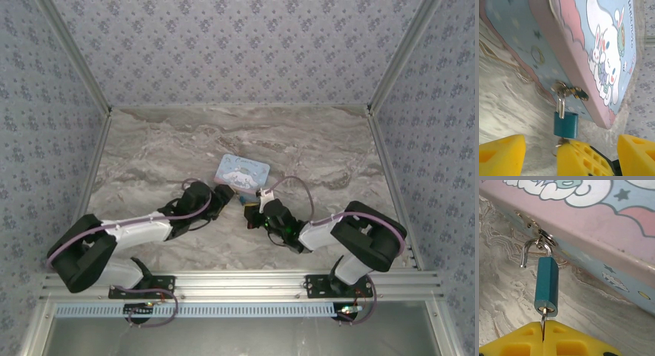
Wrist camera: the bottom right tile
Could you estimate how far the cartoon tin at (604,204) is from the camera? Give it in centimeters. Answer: 8.4 centimeters
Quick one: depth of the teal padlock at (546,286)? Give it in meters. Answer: 0.094 meters
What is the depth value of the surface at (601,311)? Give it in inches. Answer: 5.3 inches
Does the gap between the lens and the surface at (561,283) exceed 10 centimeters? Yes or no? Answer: yes
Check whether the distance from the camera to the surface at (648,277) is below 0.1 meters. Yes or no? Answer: yes
